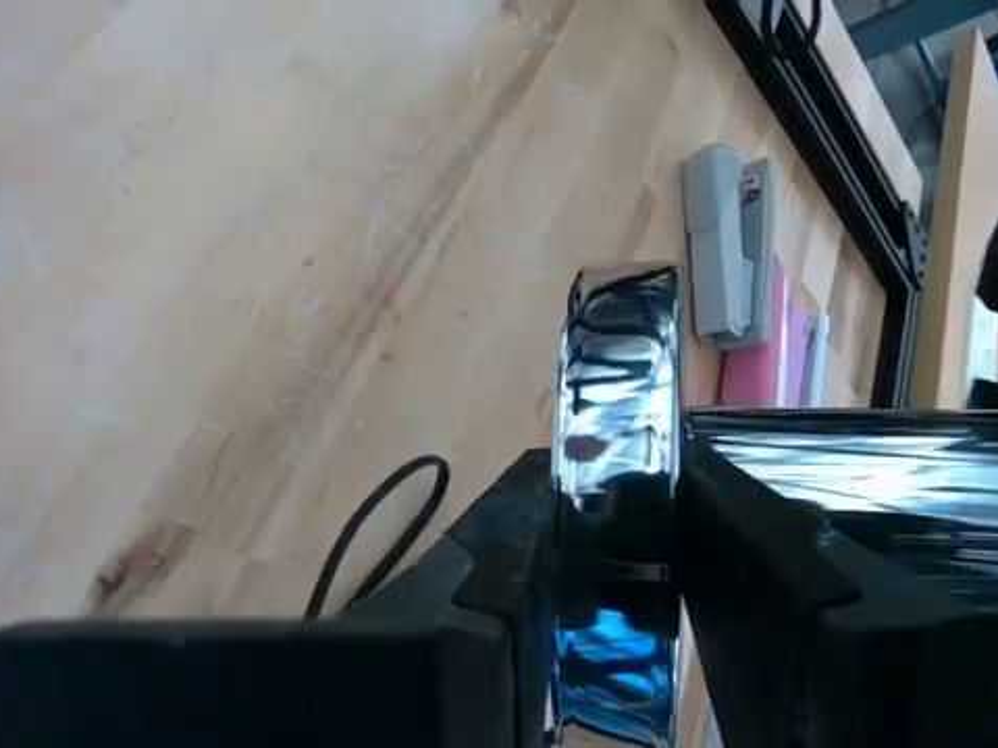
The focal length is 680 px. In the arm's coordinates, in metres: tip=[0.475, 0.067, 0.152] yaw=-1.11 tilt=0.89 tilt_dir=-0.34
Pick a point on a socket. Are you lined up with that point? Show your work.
Socket: at (618, 375)
Where the gripper would land if it went straight down: (271, 498)
Error right in the picture: about -0.013 m (as if seen from straight overhead; perspective puts the point's pixel right of the landing spot)
Error up in the picture: about 0.014 m
Picture right, in the arm's axes = (cos(yaw), sin(yaw)) = (cos(-1.11), sin(-1.11)) = (0.445, -0.896)
Picture up, in the arm's axes = (-sin(yaw), cos(yaw)) = (0.896, 0.445)
Move = error right * picture right + error up * picture up = -0.013 * (0.445, -0.896) + 0.014 * (0.896, 0.445) = (0.007, 0.018) m
Target = tip + move = (0.475, 0.067) + (0.007, 0.018) = (0.482, 0.085) m
Length of the move = sqrt(0.007^2 + 0.018^2) = 0.019 m
Lined up (within 0.02 m)? 0.019 < 0.02, so yes
